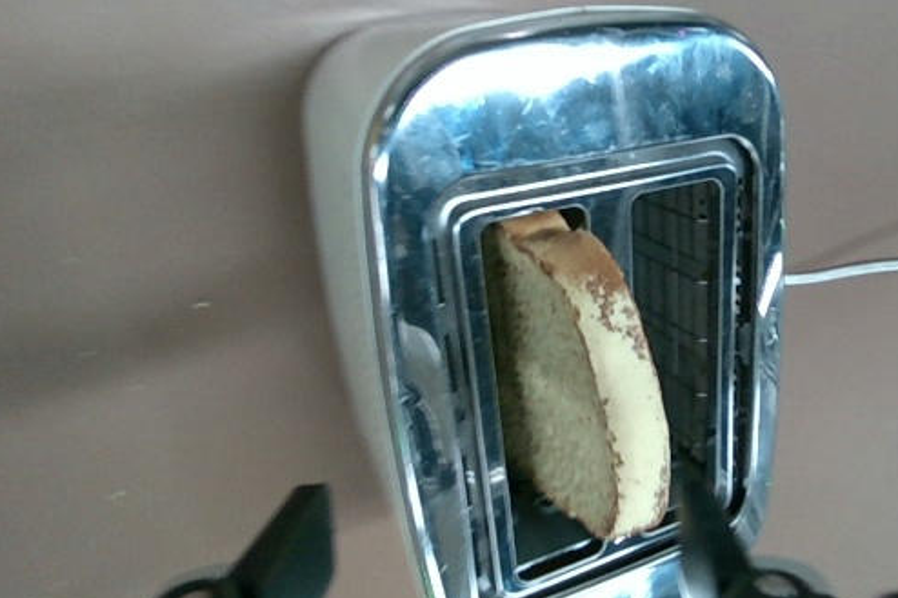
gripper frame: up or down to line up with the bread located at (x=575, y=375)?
up
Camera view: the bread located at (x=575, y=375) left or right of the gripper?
right
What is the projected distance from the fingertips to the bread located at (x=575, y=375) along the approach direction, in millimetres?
34 millimetres
